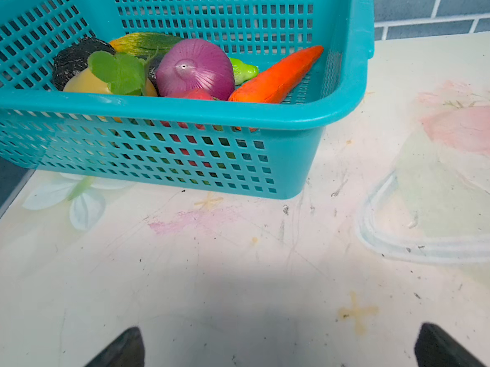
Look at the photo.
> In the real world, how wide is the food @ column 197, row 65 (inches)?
That'd be about 1.9 in.
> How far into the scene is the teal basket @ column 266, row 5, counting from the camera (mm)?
Close to 329 mm.
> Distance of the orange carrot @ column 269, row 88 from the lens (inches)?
Roughly 10.7 in from the viewpoint.
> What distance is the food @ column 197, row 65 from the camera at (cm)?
It's about 25.7 cm away.
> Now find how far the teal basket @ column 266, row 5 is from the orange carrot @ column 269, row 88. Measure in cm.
12.4 cm or so.
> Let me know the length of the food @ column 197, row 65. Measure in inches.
Roughly 2.7 in at its longest.
